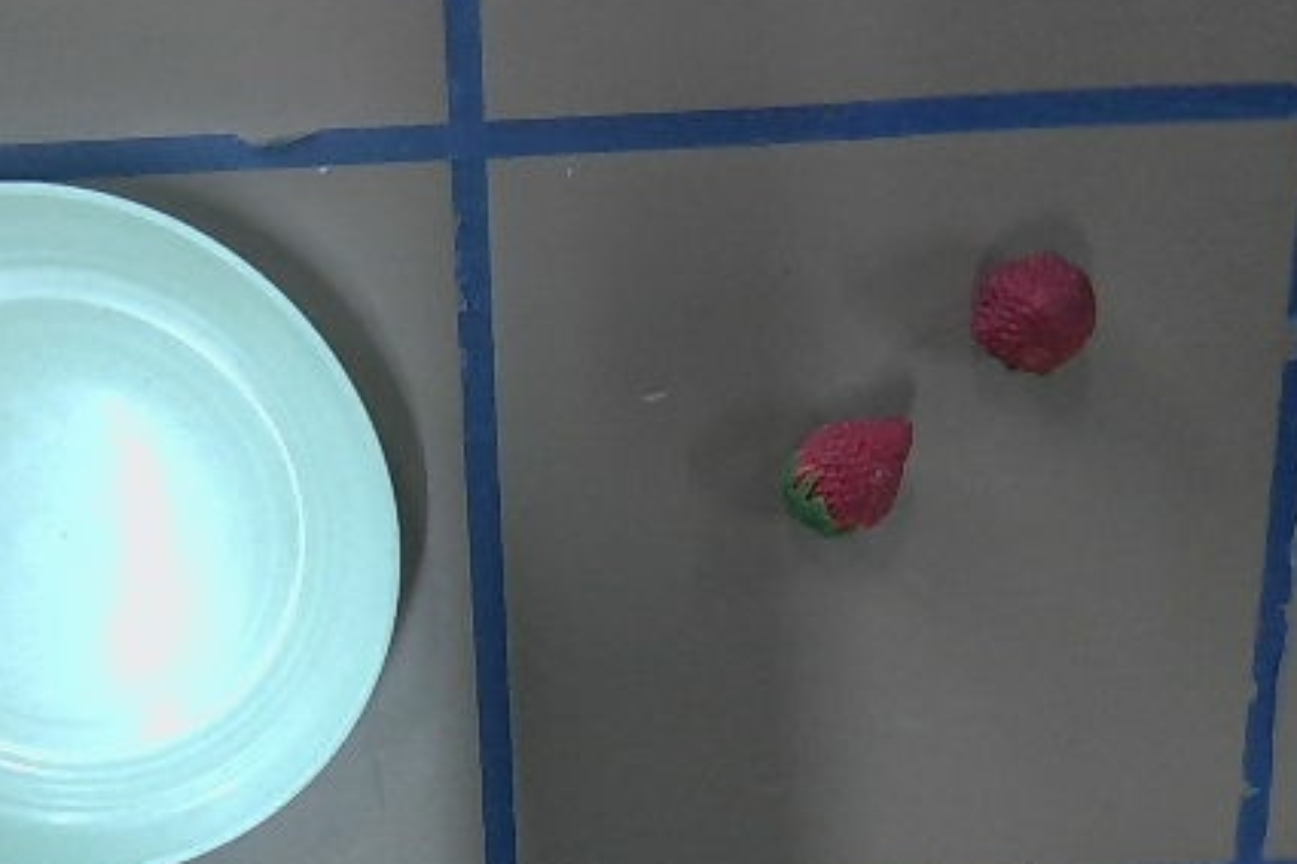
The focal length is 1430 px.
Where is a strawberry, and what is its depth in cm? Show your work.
Location: (843, 477)
Opposite edges: (827, 531), (864, 421)
Size in the image = √((864 - 827)² + (531 - 421)²) = 116 px
Actual size ≈ 3.3 cm
Depth = focal length × actual size / size in the image = 1430 × 3.3 / 116 = 40.7 cm
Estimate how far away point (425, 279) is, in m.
0.41
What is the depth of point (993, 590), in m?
0.44
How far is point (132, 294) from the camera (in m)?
0.40
